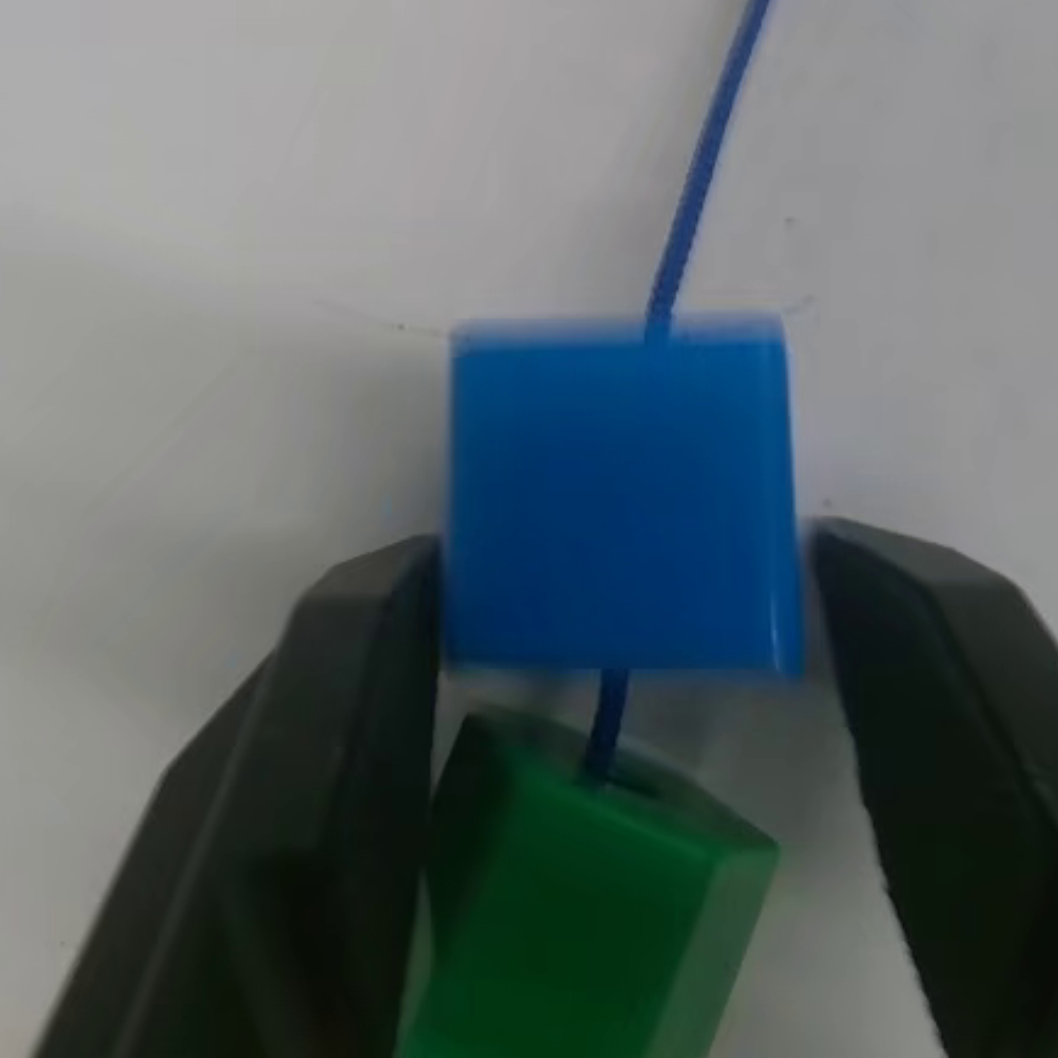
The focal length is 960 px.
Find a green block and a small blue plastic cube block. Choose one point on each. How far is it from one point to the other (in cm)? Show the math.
Green block: pixel (592, 905), depth ≈ 8.1 cm
Small blue plastic cube block: pixel (621, 536), depth ≈ 8.4 cm
Gap across the image ≈ 3.2 cm
Depth gap = 8.4 - 8.1 = 0.3 cm
Distance = sqrt(gap across the image^2 + depth gap^2) = sqrt(3.2^2 + 0.3^2) = 3.2 cm
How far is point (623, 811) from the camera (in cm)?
8.4
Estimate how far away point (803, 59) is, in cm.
11.0
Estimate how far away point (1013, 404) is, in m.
0.104
